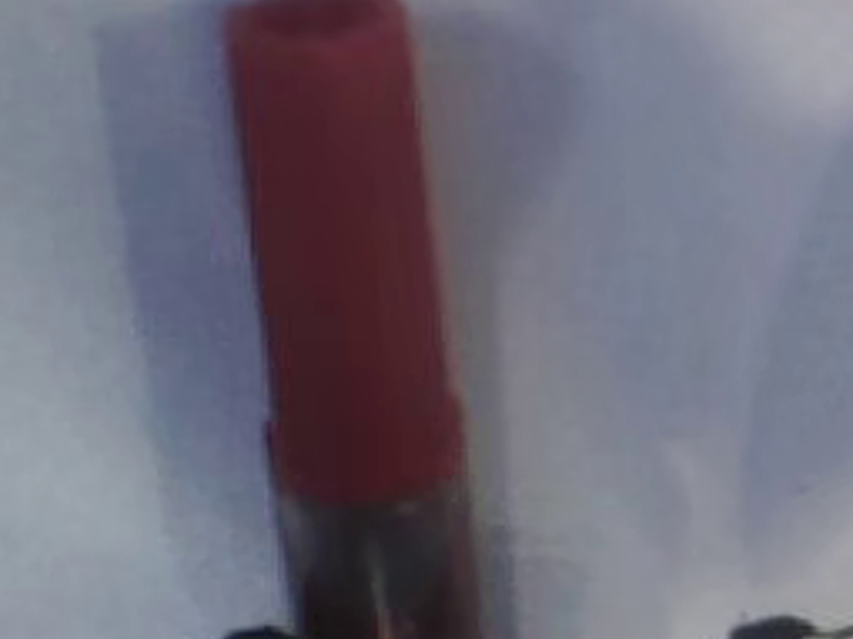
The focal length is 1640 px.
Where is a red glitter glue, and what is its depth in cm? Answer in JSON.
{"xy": [362, 567], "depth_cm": 11.3}
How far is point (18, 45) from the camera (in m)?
0.105
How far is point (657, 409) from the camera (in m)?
0.122
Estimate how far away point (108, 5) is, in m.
0.104
